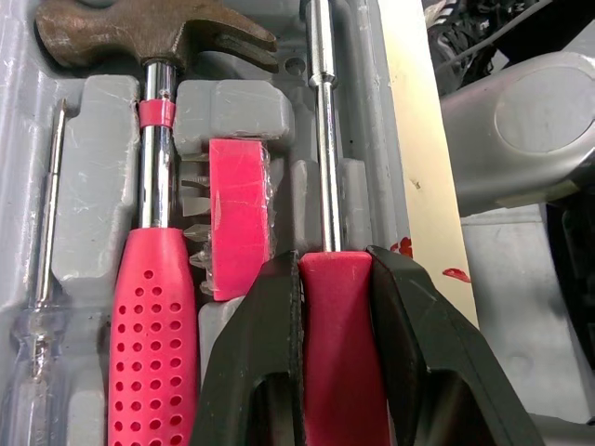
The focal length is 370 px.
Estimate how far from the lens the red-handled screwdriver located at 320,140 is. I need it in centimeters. around 10.6 cm
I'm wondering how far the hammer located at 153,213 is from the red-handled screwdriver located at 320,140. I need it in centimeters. around 5.1 cm
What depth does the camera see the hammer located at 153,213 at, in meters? around 0.099 m
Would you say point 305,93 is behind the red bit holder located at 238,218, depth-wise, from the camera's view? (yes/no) yes
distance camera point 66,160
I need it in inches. around 3.9 in
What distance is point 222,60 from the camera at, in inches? around 4.9 in
